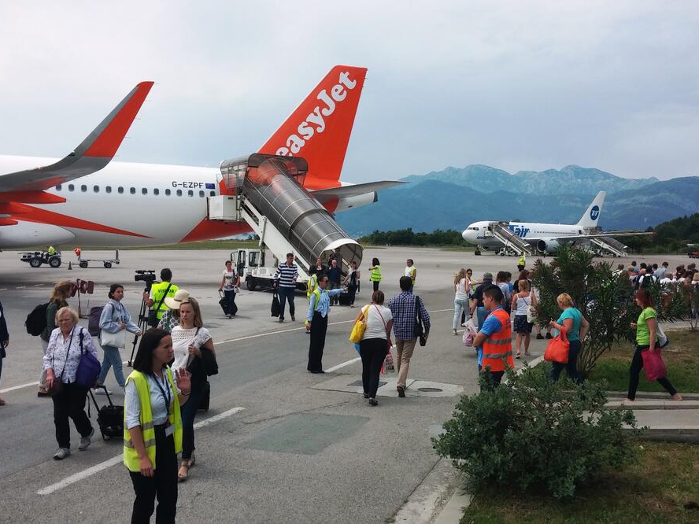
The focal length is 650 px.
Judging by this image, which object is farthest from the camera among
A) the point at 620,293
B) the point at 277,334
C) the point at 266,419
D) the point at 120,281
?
the point at 120,281

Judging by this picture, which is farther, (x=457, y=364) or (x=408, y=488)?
(x=457, y=364)

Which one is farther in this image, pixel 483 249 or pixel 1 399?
pixel 483 249

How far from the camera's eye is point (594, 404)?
604cm

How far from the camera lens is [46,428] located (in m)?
8.03

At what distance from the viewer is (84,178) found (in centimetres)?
2472

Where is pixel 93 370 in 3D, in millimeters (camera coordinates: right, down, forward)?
(-2757, 1164, 6978)

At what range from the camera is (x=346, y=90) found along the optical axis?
29.2 meters

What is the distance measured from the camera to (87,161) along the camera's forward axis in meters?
18.2

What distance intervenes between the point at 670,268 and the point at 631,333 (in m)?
36.9

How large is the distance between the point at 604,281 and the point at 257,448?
21.1 ft

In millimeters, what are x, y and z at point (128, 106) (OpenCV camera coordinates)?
(-5826, -4102, 17106)

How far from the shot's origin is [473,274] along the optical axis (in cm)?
3900

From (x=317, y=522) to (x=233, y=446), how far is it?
7.37 ft

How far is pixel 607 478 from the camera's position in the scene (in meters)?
6.11

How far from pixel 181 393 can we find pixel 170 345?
2.55ft

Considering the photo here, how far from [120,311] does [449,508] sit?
20.2 ft

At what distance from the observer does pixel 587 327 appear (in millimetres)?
9421

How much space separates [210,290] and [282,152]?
737 centimetres

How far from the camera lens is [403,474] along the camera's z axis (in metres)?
6.54

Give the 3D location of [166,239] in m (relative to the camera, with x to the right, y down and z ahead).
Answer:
(-7.79, -0.96, 27.58)

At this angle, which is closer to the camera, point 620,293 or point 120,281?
point 620,293

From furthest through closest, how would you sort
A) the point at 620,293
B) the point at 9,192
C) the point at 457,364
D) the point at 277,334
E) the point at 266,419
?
1. the point at 9,192
2. the point at 277,334
3. the point at 457,364
4. the point at 620,293
5. the point at 266,419
